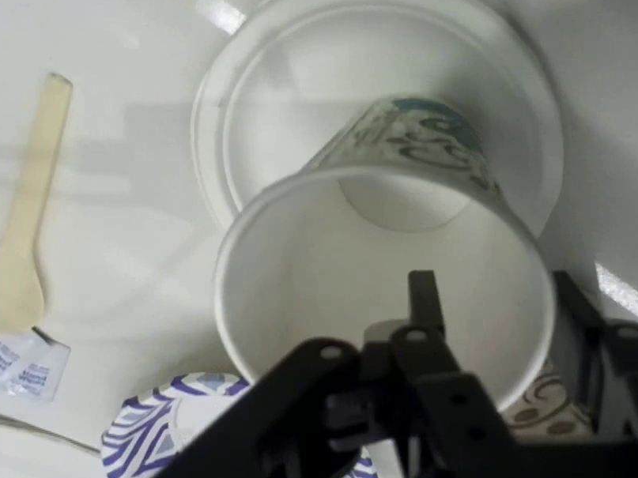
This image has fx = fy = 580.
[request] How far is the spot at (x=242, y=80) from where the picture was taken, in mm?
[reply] 238 millimetres
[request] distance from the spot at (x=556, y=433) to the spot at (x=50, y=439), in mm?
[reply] 304 millimetres
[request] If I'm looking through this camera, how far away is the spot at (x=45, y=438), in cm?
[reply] 38.3 centimetres
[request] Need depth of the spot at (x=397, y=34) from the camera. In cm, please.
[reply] 21.5 centimetres
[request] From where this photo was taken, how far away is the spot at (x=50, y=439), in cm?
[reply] 38.3 centimetres
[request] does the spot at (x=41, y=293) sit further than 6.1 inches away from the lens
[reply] yes
